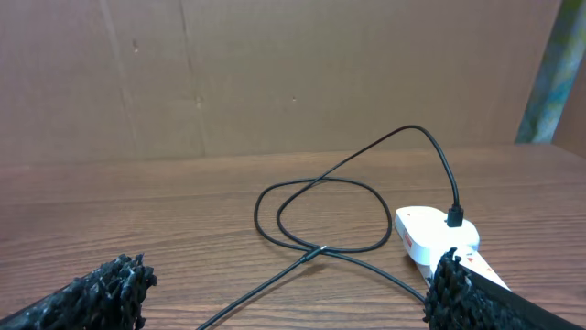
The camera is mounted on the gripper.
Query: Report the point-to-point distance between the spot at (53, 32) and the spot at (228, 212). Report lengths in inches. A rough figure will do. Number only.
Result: 19
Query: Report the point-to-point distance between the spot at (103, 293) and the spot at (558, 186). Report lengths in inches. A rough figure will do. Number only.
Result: 25
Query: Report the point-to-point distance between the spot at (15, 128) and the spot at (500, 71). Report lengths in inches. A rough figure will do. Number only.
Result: 39
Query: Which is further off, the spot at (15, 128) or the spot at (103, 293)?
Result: spot at (15, 128)
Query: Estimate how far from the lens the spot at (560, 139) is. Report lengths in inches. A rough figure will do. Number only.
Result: 24
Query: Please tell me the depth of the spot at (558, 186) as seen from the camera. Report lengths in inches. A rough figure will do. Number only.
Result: 19
